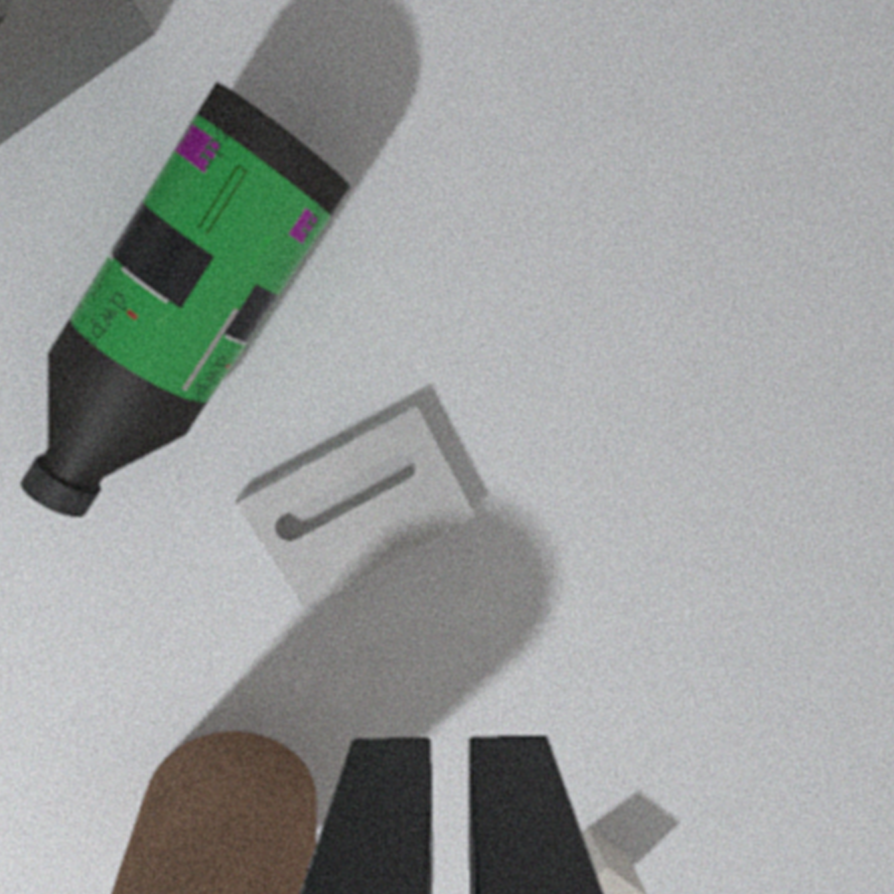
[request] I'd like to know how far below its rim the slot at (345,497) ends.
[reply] 1.0 cm
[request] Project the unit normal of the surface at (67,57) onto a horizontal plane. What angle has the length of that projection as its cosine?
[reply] 1 deg
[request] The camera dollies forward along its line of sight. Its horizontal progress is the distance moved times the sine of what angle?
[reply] 15 deg
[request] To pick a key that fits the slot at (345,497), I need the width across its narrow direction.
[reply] 1.5 cm
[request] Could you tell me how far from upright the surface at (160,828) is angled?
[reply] 0 deg
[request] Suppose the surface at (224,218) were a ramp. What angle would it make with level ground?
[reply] 1 deg
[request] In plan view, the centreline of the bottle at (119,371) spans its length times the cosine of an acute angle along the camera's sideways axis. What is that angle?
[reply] 54 deg
